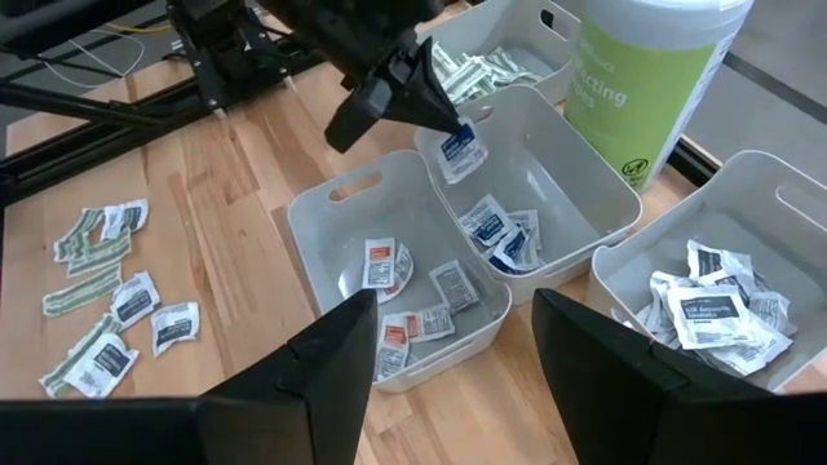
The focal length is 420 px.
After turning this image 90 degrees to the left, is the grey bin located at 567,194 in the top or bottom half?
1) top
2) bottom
1)
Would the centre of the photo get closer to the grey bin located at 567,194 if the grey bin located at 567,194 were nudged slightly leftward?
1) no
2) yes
2)
